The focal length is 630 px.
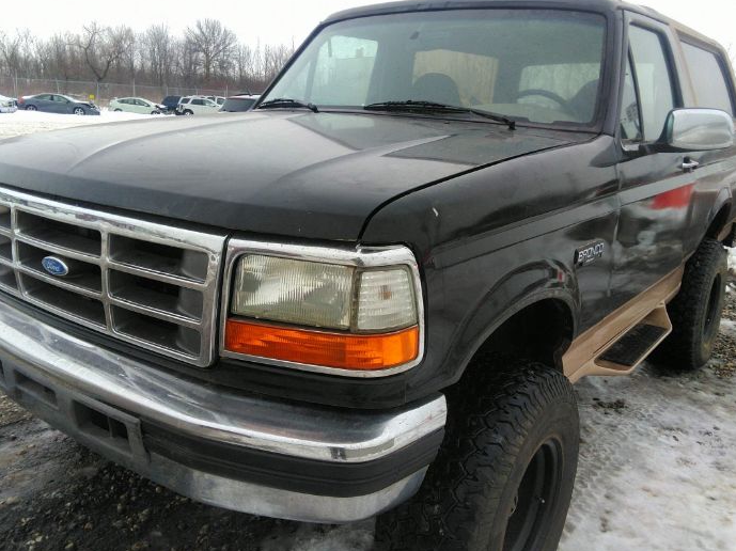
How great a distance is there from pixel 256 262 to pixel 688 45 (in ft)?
10.9

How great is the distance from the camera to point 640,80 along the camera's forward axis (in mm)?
2726

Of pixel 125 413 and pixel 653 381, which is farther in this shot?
pixel 653 381

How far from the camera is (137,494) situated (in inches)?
97.3

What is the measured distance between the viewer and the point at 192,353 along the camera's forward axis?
155cm

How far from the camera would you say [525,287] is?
178 cm

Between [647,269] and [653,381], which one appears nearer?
[647,269]

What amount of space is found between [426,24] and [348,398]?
81.6 inches

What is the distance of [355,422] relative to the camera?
1435mm

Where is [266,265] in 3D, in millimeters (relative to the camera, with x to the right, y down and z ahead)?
(-234, -23, 1443)

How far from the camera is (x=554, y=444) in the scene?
2010 millimetres

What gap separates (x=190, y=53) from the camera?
65260 mm

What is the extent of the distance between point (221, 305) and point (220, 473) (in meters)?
0.39

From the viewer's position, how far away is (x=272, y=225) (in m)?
1.42

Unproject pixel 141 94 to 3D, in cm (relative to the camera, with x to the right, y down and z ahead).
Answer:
(-1874, -1498, 5167)

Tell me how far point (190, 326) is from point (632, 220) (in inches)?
70.7

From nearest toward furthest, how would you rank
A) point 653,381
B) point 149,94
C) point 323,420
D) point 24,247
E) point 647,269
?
1. point 323,420
2. point 24,247
3. point 647,269
4. point 653,381
5. point 149,94

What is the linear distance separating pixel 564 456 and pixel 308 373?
1046 mm

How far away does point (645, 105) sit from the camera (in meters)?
2.75

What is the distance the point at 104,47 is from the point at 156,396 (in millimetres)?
70239

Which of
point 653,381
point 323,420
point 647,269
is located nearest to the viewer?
point 323,420

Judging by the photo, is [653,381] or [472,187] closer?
[472,187]

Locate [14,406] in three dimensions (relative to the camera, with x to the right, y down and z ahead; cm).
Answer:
(-176, 65, 311)
